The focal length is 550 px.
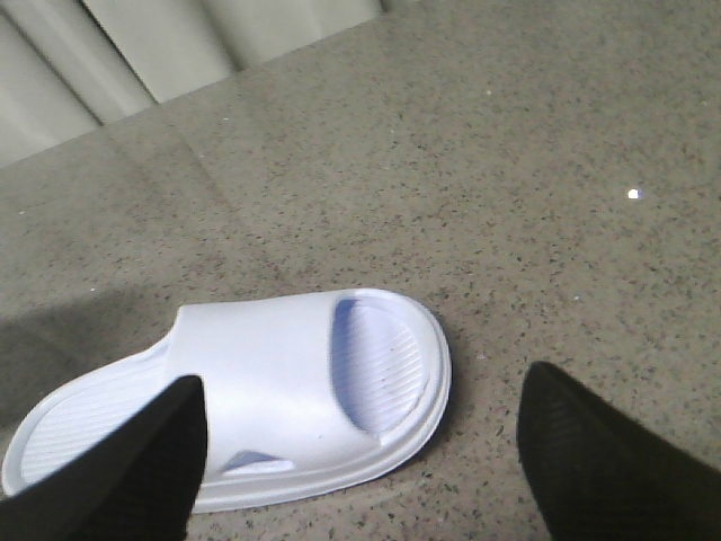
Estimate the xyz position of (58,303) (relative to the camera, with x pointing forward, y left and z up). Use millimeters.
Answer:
(425, 235, -34)

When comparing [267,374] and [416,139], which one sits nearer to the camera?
[267,374]

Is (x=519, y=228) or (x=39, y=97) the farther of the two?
(x=39, y=97)

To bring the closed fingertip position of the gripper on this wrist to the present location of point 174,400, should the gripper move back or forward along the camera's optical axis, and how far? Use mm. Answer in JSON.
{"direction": "back", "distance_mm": 18}

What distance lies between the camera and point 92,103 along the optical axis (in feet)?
2.025

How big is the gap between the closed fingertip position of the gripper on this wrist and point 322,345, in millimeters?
132

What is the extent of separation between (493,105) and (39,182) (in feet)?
1.583

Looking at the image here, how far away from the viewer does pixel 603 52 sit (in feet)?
1.244

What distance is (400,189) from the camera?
364mm

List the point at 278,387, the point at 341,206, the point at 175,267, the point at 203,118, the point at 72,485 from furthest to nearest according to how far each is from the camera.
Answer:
the point at 203,118
the point at 175,267
the point at 341,206
the point at 278,387
the point at 72,485

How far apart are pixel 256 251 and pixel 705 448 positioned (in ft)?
0.902

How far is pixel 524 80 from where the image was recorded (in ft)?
1.286

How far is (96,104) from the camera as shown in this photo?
0.618 meters

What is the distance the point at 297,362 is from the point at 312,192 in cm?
18.2

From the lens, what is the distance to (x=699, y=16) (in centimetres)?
36.7

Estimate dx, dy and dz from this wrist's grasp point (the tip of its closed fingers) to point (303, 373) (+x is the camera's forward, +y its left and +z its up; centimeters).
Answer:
(12.2, 2.7, -1.8)

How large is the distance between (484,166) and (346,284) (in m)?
0.116

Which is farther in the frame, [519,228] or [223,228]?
[223,228]

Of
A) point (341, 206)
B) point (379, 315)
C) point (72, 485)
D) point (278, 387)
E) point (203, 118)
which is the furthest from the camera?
point (203, 118)

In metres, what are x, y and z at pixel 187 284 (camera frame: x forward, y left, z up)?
(0.383, 0.123, -0.018)

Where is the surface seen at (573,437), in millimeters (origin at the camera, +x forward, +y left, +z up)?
(91, -34, -29)

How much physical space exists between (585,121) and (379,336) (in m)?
0.191

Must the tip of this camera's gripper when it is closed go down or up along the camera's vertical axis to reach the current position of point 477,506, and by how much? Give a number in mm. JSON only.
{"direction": "down", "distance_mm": 66}

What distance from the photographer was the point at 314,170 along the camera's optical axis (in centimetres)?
41.6

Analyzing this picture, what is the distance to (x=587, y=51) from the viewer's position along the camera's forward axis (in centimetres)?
38.7

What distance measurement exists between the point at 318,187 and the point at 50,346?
0.220 metres

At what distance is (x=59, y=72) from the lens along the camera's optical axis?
1.949 feet
